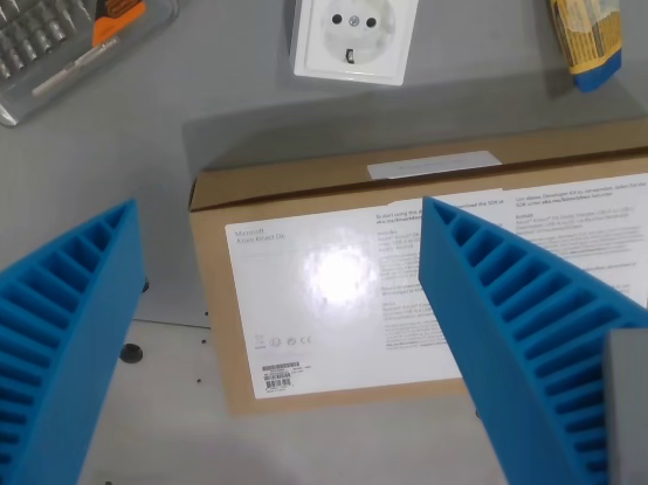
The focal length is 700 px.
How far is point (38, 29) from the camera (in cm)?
40.8
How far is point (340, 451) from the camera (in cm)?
57.0
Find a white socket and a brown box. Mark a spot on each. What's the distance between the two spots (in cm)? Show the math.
White socket: at (358, 0), depth ≈ 38.3 cm
Brown box: at (602, 151), depth ≈ 39.8 cm
Offset in the image plane ≈ 16.0 cm
Depth offset = 39.8 − 38.3 = 1.5 cm
Distance = √(offset in the image plane² + depth offset²) = √(16.0² + 1.5²) = 16.1 cm
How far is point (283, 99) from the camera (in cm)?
44.5
